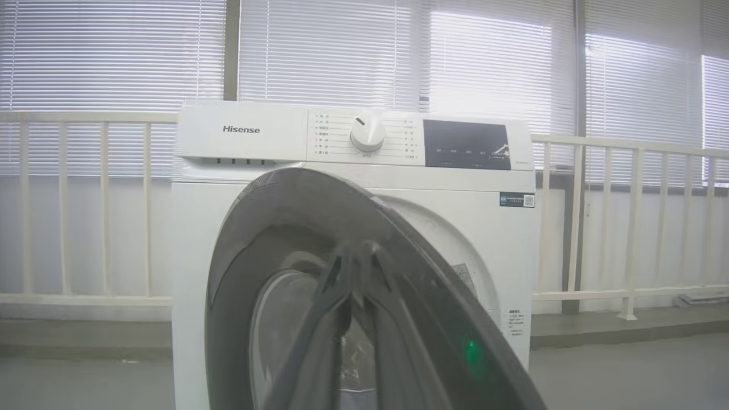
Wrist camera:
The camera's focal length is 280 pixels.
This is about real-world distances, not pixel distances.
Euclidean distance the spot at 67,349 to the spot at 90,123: 0.99 m
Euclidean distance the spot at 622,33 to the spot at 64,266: 3.30 m
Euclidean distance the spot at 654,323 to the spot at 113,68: 3.02 m
